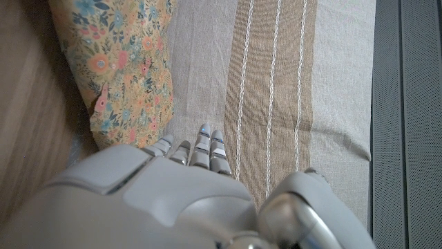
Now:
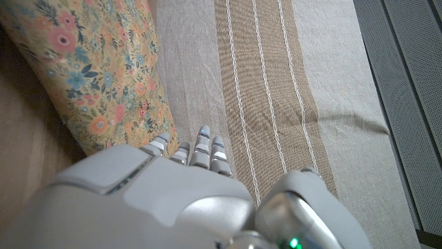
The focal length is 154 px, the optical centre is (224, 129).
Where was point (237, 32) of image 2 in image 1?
[256, 20]
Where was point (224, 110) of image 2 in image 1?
[225, 94]
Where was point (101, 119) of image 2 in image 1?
[103, 58]
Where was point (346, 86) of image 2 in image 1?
[345, 105]
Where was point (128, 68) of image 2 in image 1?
[140, 17]
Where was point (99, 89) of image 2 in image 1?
[107, 25]
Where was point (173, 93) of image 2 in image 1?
[177, 62]
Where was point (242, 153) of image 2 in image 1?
[232, 141]
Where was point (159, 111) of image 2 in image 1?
[160, 74]
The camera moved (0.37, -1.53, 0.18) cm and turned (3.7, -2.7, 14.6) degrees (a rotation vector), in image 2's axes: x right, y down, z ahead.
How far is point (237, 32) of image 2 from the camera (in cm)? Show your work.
Same point in image 1: (256, 20)
Lens distortion: small, but non-square pixels can throw off triangulation
Depth ~ 59.2 cm
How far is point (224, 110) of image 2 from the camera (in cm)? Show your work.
Same point in image 1: (225, 94)
Lens distortion: small
Corrected for the turn = (225, 94) rotated by (-3.7, 2.7, -14.6) degrees = (225, 104)
Shift in y = 104 - 110 = -6 px, too small to triangulate
Depth ~ 52.8 cm
